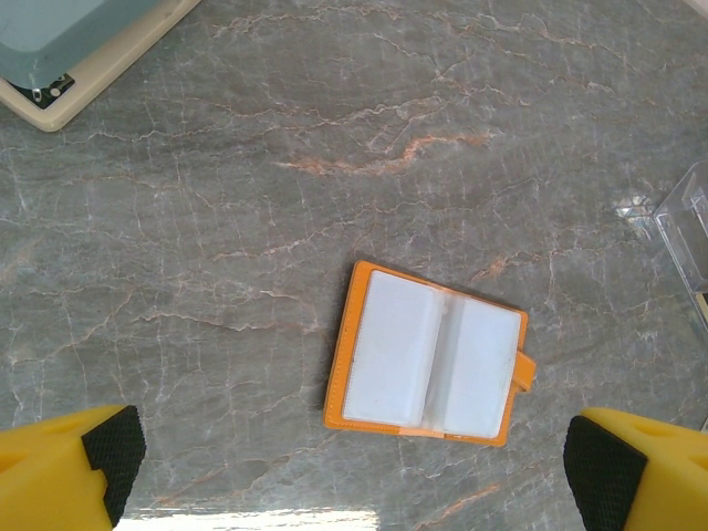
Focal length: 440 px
For alignment with the card holder near [429, 354], the direction of travel is right.
Only counting the approach direction, the card holder near [429, 354] is forward of the fingertip plane by 6.8 inches.
